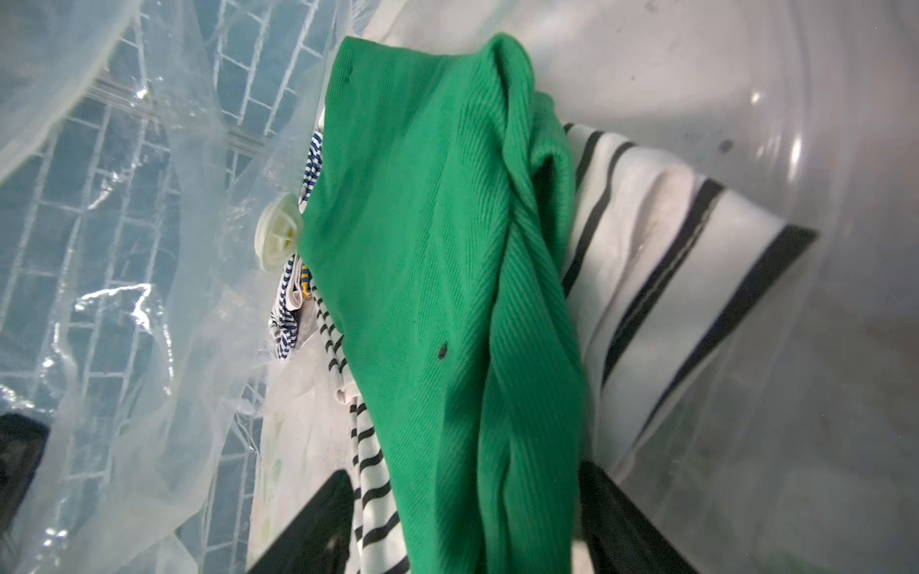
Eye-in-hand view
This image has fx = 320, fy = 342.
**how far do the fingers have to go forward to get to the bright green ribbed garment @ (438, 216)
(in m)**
0.067 m more.

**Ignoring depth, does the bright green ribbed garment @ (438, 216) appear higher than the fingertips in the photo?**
Yes.

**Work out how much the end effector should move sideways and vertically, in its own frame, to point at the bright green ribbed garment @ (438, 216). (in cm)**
Go 1.0 cm left and 5.6 cm up.

